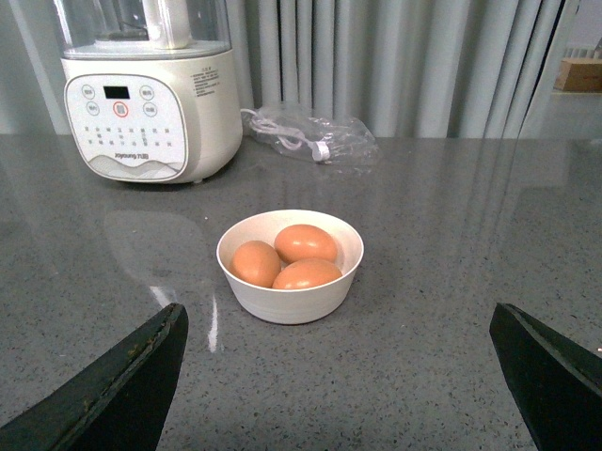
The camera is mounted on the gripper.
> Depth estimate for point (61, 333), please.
~28.8 centimeters
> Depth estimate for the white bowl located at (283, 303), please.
~27.2 centimeters
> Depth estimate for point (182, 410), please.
~23.2 centimeters
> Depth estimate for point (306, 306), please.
~27.7 centimeters
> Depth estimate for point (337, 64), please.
~66.1 centimeters
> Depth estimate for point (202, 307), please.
~31.2 centimeters
